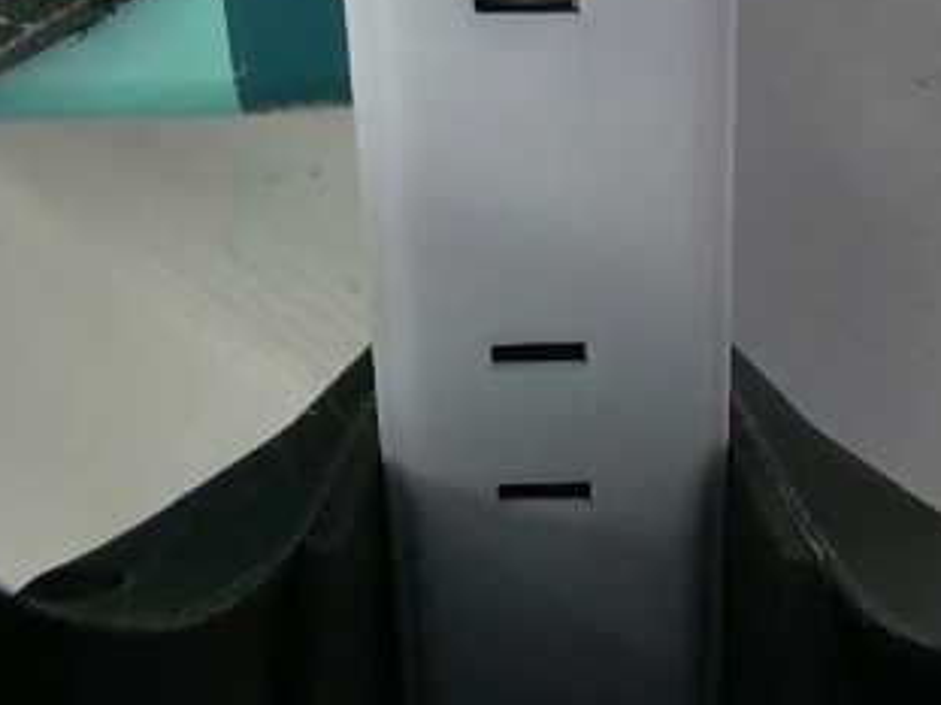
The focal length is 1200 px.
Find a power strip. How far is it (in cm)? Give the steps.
Pixel: (534, 77)
Edges: (364, 196), (730, 196)
Apparent size = 730 - 364 = 366 px
Real size ~ 2.9 cm
Depth = focal length * real size / apparent size = 1200 * 2.9 / 366 = 9.5 cm
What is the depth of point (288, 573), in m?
0.074
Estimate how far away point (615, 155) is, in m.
0.091
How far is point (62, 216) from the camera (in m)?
0.225
